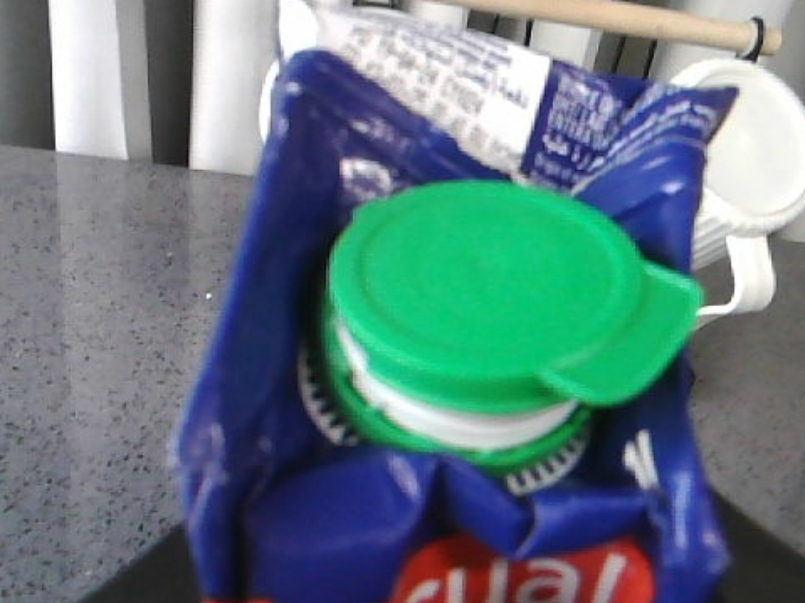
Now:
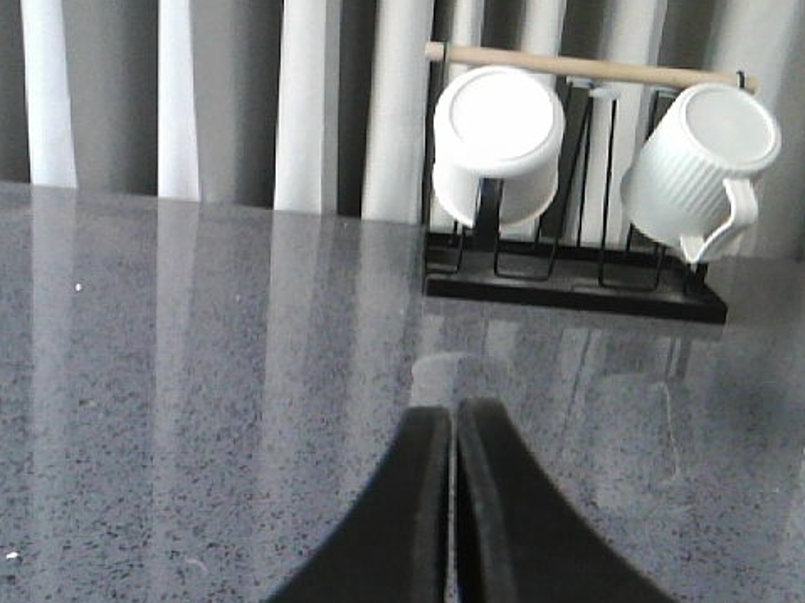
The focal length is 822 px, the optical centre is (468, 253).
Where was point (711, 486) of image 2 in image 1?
out of view
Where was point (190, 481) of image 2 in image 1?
out of view
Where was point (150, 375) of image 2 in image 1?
out of view
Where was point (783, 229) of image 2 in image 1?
hidden
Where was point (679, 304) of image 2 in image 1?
hidden
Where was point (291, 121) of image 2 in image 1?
[66, 25]
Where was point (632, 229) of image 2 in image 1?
hidden
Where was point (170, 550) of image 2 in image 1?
out of view
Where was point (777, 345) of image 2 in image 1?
[764, 435]
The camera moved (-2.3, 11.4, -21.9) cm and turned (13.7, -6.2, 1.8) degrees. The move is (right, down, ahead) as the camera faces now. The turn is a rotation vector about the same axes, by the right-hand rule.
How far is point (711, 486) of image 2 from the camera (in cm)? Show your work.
Same point in image 1: out of view, so can't triangulate
Depth by eye ≈ 38.9 cm
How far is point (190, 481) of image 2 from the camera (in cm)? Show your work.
Same point in image 1: out of view, so can't triangulate
Depth by eye ≈ 34.8 cm
